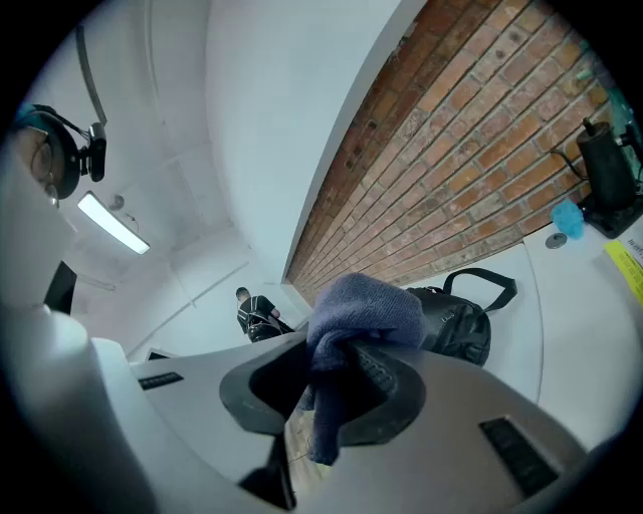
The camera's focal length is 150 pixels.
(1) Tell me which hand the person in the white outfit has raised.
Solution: The person in view is wearing dark clothing, not a white outfit.
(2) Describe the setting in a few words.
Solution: Indoor room with white and brick walls
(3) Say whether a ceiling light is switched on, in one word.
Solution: Yes
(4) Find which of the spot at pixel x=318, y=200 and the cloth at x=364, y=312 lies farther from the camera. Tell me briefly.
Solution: The spot at pixel x=318, y=200, it's more distant.
